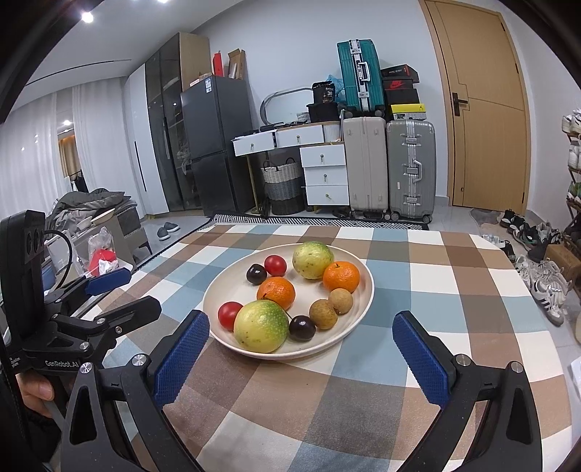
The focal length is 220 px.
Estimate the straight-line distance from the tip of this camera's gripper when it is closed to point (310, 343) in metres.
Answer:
0.085

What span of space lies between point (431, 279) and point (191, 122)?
2356mm

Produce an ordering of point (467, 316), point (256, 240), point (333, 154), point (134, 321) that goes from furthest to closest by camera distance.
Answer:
point (333, 154)
point (256, 240)
point (467, 316)
point (134, 321)

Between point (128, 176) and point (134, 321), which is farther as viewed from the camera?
point (128, 176)

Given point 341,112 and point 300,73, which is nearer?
point 341,112

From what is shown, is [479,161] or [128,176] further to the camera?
[128,176]

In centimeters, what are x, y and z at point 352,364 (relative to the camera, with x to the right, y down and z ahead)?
(4.4, 9.9, 17.4)

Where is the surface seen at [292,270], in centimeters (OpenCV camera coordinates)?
(-1.2, 2.7, 31.1)

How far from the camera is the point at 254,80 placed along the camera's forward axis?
1.767 meters

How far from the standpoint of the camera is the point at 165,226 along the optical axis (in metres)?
2.010

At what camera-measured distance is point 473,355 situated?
0.144 meters

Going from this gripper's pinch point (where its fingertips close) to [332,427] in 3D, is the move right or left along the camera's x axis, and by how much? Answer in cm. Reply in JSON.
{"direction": "right", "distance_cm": 2.1}

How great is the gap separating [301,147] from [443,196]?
1.334 metres

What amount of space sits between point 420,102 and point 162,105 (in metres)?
2.718

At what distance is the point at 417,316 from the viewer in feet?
0.679

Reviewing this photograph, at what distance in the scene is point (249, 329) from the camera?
0.561ft

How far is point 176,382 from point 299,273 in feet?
0.702

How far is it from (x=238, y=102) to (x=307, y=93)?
27.02 inches

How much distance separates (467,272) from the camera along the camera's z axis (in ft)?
0.811

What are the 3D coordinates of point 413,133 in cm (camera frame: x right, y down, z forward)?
(72.7, -76.2, 116.2)

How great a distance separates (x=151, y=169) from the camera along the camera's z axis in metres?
2.378

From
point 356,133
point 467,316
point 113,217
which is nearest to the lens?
point 467,316

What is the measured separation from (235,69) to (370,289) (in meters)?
2.538

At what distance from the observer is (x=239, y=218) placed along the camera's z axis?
6.517ft

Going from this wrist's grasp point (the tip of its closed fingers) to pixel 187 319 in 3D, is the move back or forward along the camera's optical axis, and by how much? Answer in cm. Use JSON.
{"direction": "back", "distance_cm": 3.4}

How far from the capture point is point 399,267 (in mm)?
291

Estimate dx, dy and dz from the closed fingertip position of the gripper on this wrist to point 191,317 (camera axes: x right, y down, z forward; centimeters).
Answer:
(-5.5, -0.4, -3.3)
